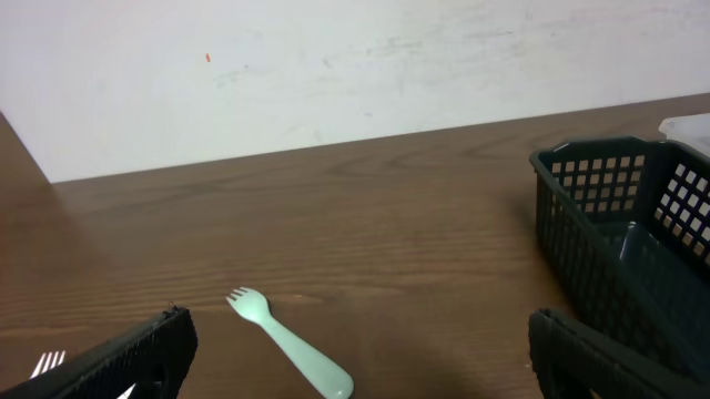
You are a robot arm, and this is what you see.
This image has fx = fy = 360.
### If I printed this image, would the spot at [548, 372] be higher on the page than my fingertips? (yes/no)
no

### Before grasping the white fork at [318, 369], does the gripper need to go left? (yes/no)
yes

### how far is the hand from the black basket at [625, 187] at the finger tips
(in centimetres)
roughly 35.4 cm

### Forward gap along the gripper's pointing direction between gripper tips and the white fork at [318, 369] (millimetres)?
roughly 111 mm

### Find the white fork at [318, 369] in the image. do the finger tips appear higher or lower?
higher

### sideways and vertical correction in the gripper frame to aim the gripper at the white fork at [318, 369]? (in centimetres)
left: 2.8 cm and down: 15.6 cm

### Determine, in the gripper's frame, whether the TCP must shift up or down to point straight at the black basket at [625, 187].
down

